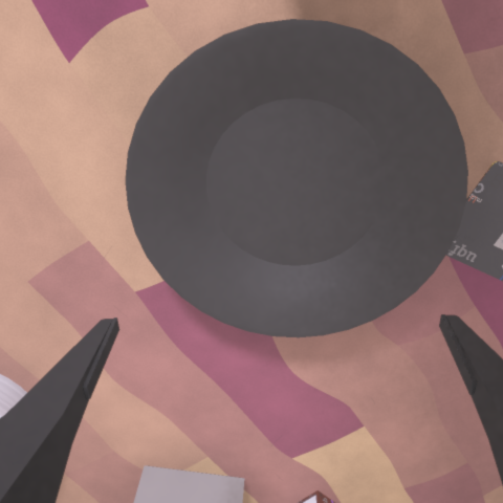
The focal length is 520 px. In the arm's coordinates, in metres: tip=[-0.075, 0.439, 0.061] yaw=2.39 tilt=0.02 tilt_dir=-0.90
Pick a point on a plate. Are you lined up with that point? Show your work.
Plate: at (297, 178)
Spot straight below the gripper: (282, 194)
Gap right in the image ≈ 0.007 m
Gap up in the image ≈ 0.008 m
Image right, in the arm's axes = (cos(yaw), sin(yaw)) = (cos(2.39), sin(2.39)) = (-0.731, 0.683)
Image up, in the arm's axes = (-sin(yaw), cos(yaw)) = (-0.683, -0.731)
Move = gap right × image right + gap up × image up = 0.007 × (-0.731, 0.683) + 0.008 × (-0.683, -0.731) = (-0.011, -0.001) m
Target = tip + move = (-0.075, 0.439) + (-0.011, -0.001) = (-0.086, 0.438) m
Length of the move = √((-0.011)² + (-0.001)²) = 0.011 m
Lined up (within 0.02 m)? 0.011 < 0.02, so yes
